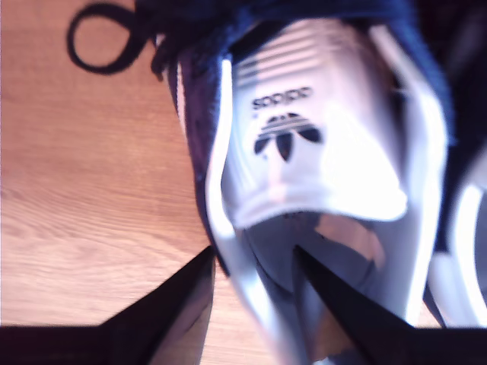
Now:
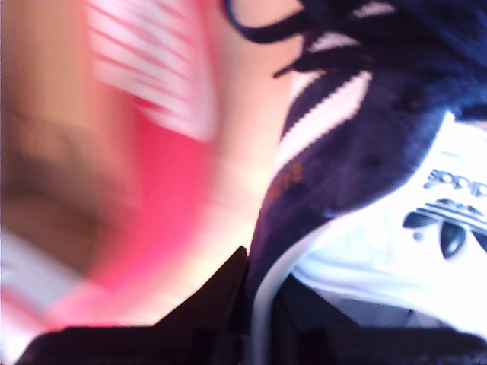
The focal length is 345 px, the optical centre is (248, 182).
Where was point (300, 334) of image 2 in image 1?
on the gripper
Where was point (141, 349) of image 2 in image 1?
on the gripper
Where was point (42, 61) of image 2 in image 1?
out of view
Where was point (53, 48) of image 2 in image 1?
out of view
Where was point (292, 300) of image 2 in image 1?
on the gripper
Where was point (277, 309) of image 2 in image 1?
on the gripper
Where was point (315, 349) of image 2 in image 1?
on the gripper
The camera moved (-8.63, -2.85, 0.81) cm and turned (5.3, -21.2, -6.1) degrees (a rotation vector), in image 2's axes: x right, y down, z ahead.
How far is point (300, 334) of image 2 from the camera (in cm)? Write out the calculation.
Match in image 1: it moves with the camera, so can't triangulate
Depth ≈ 7.2 cm
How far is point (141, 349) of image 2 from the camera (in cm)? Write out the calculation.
Match in image 1: it moves with the camera, so can't triangulate
Depth ≈ 5.3 cm
